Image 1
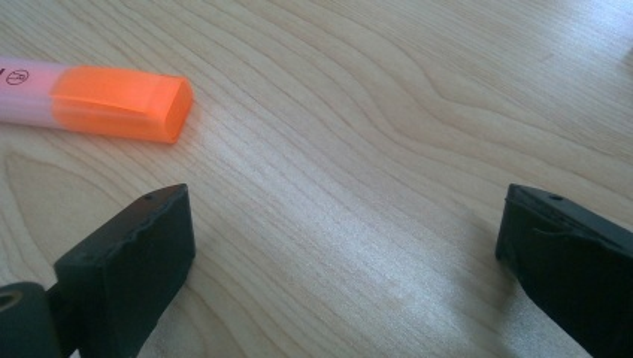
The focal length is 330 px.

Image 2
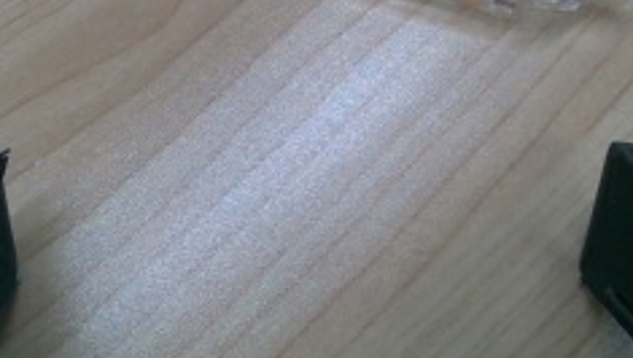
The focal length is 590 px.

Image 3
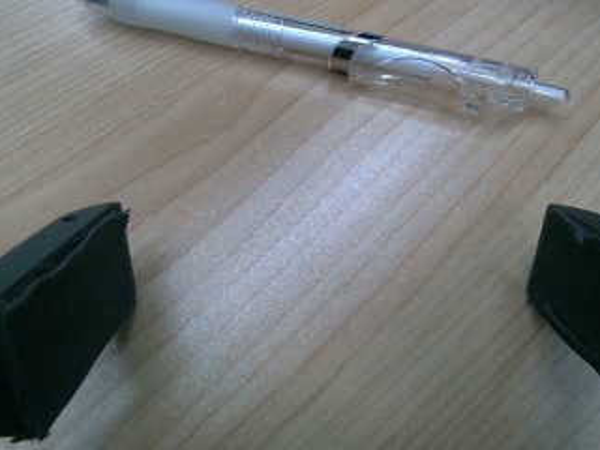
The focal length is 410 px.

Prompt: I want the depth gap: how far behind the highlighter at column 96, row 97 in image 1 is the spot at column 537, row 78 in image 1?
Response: 22 mm

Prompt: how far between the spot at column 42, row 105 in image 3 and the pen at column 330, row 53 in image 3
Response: 84 mm

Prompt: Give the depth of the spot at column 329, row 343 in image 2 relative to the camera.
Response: 92 mm

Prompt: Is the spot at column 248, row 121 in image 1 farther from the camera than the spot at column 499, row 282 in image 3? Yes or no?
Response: yes

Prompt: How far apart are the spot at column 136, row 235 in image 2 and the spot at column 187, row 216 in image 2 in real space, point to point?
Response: 9 mm

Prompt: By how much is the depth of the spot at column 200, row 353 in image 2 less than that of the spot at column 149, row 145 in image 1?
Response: 26 mm

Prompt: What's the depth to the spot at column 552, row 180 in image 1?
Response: 108 mm

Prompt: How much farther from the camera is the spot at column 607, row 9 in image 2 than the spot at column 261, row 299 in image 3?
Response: 28 mm

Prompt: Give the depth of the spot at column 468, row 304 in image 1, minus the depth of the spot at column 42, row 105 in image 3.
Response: -27 mm

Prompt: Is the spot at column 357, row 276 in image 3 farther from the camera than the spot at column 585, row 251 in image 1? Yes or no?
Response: yes

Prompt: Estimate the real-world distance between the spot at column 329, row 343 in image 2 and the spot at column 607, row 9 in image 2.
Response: 88 mm

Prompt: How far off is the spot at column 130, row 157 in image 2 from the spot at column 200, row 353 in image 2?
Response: 36 mm

